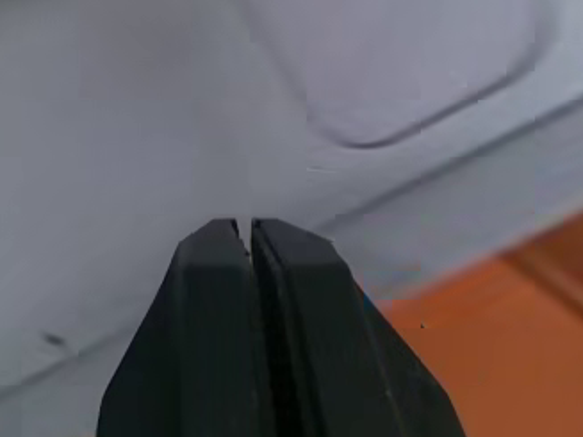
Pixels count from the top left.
Seen from the camera, pixel (384,404) lies at a depth of 6.6 cm.
Judging by eye, pixel (216,350) is 6.7 cm from the camera.
The camera sees pixel (257,386) at a depth of 6.6 cm.
Straight-line distance, pixel (419,420) to pixel (307,316): 1.4 cm.
The depth of pixel (439,425) is 6.7 cm.
Relative to the camera, pixel (425,420) sits at a depth of 6.7 cm.
Pixel (307,316) sits 7.2 cm from the camera.
